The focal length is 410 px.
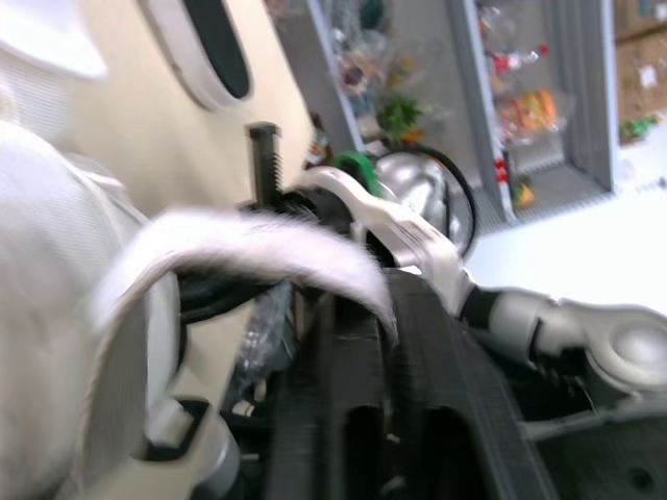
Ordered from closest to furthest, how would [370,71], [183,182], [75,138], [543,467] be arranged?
[543,467] → [75,138] → [183,182] → [370,71]

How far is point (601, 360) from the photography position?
28.8 centimetres

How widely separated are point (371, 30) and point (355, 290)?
1.336 metres

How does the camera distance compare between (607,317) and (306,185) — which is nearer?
(306,185)

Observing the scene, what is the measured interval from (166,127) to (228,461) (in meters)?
0.305

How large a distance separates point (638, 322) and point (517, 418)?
311 millimetres

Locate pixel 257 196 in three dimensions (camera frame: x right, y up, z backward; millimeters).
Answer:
(-38, 26, -200)

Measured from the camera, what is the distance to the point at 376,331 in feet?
0.213

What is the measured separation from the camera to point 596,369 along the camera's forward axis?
290 mm

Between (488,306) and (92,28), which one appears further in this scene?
(488,306)

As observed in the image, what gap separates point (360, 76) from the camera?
4.113 ft

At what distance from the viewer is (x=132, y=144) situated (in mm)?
202

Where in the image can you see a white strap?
[262, 245]

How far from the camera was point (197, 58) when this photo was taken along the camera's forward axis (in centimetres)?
25.9

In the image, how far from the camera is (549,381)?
0.308m

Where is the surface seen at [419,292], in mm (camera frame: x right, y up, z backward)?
(15, -7, -73)

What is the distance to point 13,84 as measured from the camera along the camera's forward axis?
14.5cm

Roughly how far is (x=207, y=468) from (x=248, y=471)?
6.1 cm
